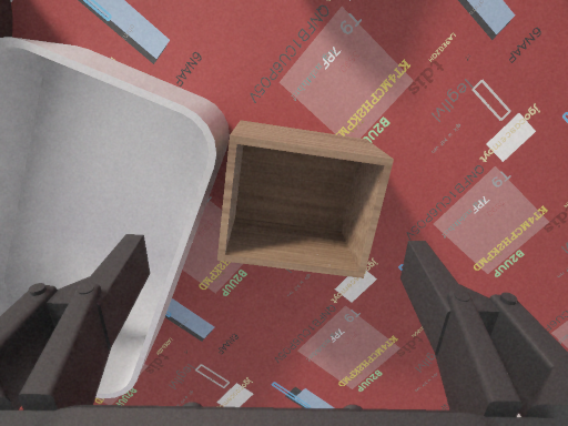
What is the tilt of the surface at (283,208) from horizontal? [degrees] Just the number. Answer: 0
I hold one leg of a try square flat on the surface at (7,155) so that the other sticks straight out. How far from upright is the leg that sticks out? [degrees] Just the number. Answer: 90
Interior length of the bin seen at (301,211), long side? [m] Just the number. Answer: 0.08
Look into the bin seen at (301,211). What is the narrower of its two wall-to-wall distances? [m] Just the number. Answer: 0.06
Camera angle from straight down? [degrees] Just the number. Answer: 20
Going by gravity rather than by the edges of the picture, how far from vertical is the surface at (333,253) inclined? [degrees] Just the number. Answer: 0
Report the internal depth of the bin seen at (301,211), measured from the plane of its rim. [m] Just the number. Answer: 0.06
